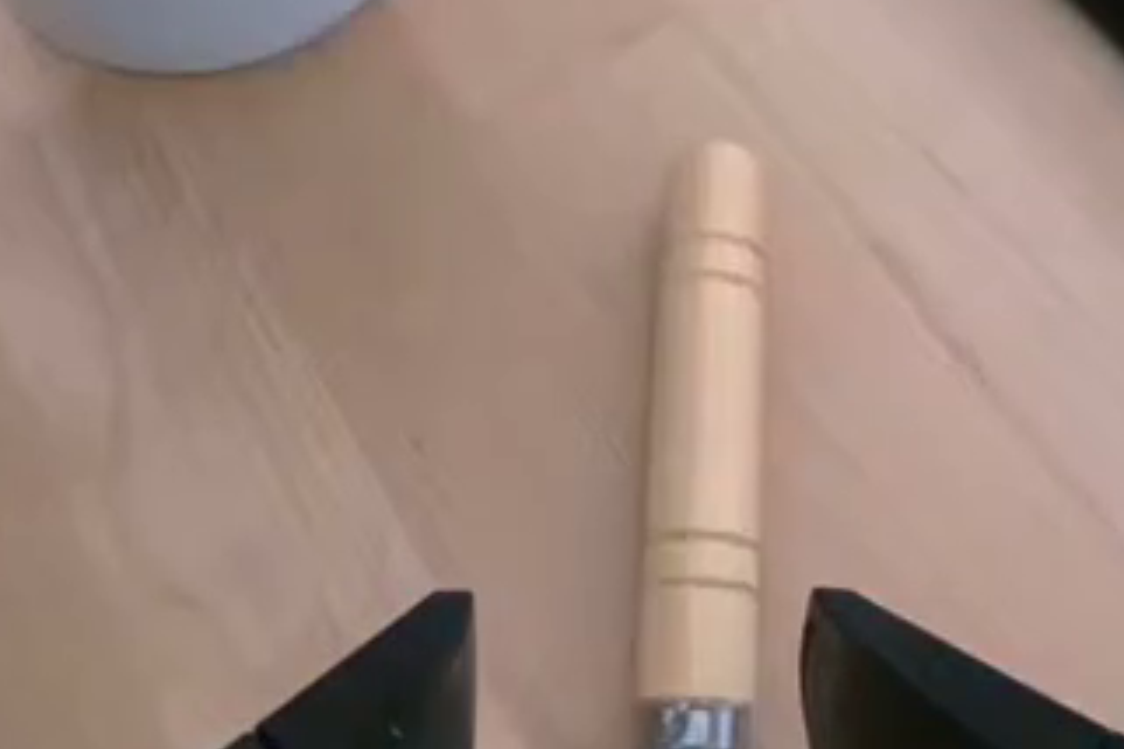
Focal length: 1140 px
the wooden tool handle physical width	1.7 cm
